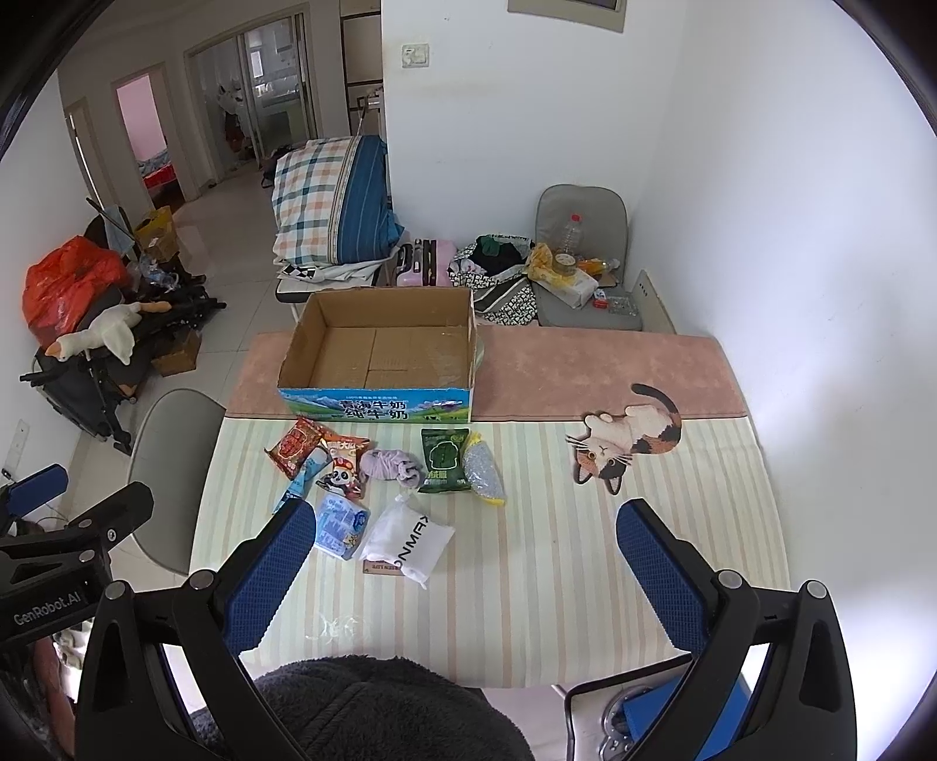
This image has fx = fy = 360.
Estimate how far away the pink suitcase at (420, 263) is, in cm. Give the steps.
True span ≈ 19.6 cm
Opposite edges: (397, 263), (450, 263)
Span in pixels = 450 - 397 = 53 px
Depth = focal length · true span / span in pixels = 360 · 19.6 / 53 = 133.1 cm
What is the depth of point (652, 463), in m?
0.616
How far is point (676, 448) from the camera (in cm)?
63.2
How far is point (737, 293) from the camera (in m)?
0.708
